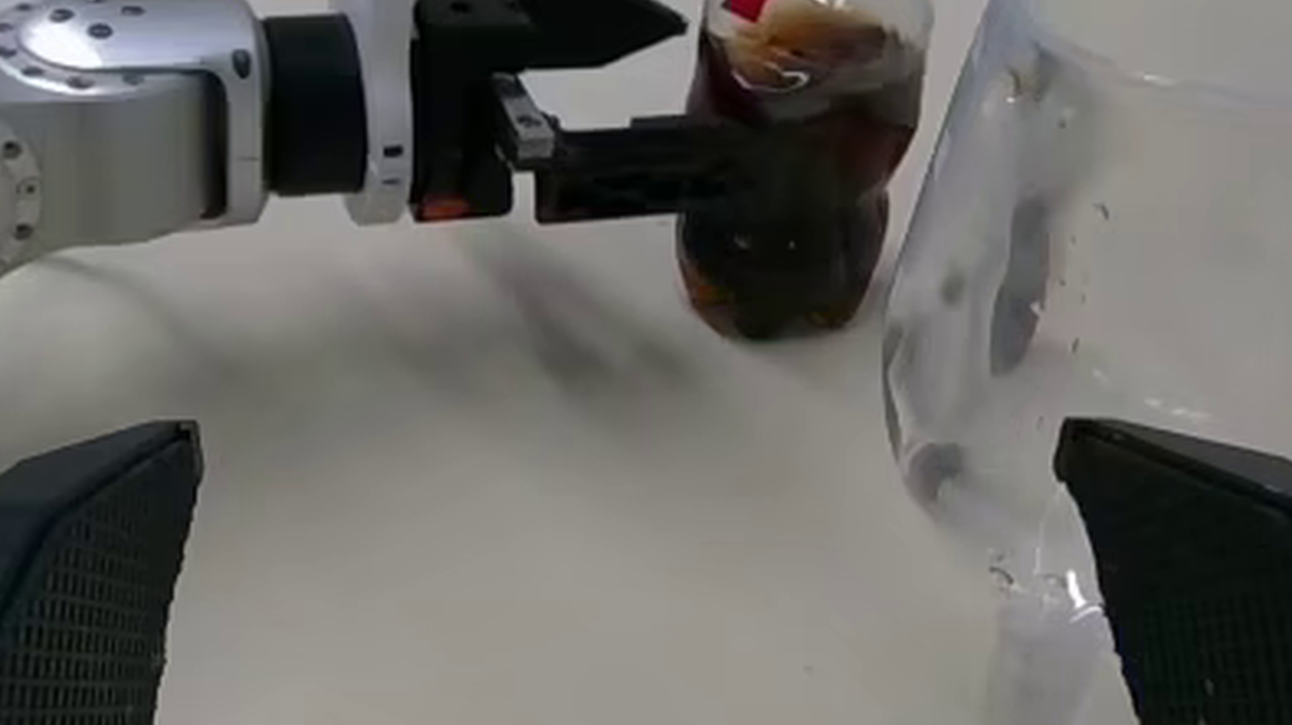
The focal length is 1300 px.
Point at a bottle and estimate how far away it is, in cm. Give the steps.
Position in the image: (818, 11)
Edge pixels: (700, 54), (920, 92)
Apparent size = √((920 − 700)² + (92 − 54)²) = 223 px
Actual size ≈ 6.2 cm
Depth = focal length × actual size / apparent size = 1300 × 6.2 / 223 = 36.1 cm
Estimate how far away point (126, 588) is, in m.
0.085
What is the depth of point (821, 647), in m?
0.308
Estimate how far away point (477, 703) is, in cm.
29.7
